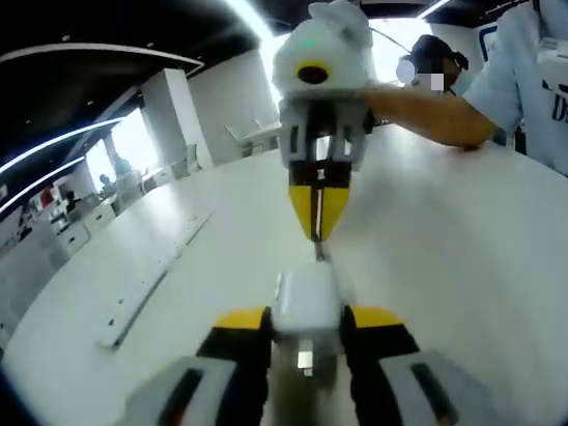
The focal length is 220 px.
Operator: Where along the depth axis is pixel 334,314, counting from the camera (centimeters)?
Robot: 9.1 cm
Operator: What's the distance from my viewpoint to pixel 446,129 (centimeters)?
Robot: 25.9 cm
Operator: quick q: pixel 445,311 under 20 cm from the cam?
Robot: yes
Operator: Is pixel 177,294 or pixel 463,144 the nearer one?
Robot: pixel 177,294
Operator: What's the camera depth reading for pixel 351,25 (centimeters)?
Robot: 11.2 cm
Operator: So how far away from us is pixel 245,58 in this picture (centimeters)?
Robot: 392.6 cm
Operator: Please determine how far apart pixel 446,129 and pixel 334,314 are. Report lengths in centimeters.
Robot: 34.0 cm
